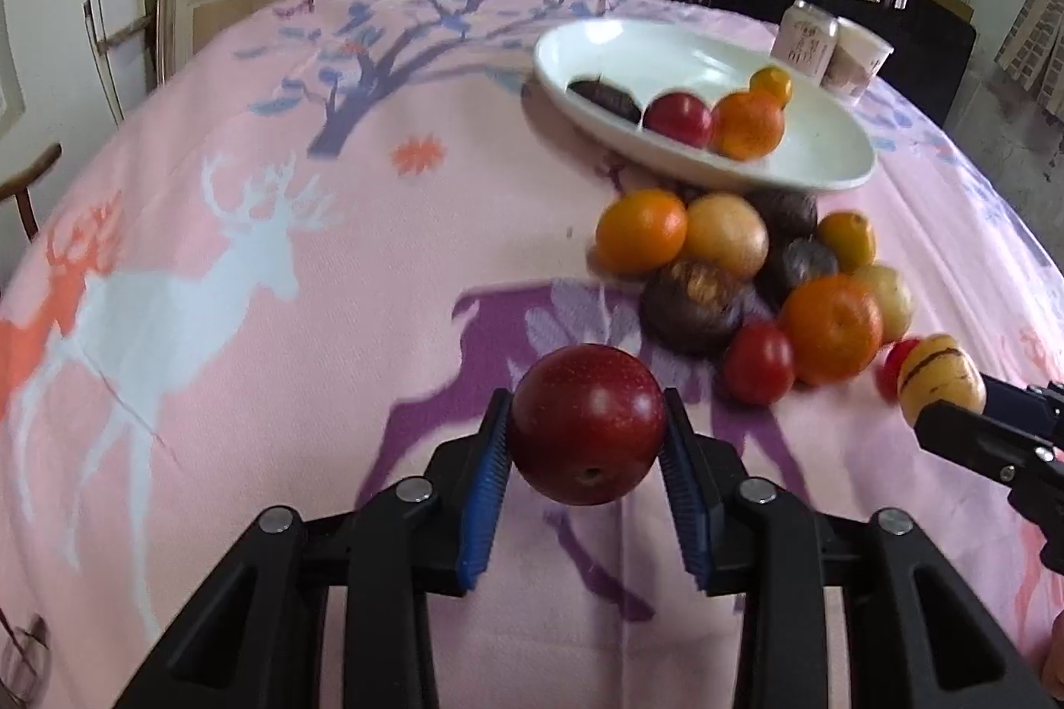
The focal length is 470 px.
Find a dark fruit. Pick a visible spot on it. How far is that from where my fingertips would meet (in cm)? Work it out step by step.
Where the fingertips would meet: at (582, 409), depth: about 13.1 cm
Dark fruit: at (589, 419), depth: about 9.6 cm
Forward = object depth - fingertip depth = 9.6 - 13.1 = -3.5 cm
Right of the fingertips: about 0.1 cm
Down from the fingertips: about -0.7 cm
Distance = sqrt(forward^2 + right^2 + down^2) = sqrt((-3.5)^2 + 0.1^2 + (-0.7)^2) = 3.6 cm
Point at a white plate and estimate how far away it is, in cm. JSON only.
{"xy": [825, 151], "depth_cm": 31.9}
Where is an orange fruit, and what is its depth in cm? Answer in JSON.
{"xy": [829, 319], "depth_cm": 16.3}
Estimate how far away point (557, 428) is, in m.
0.096
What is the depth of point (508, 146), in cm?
26.0
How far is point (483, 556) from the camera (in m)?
0.075
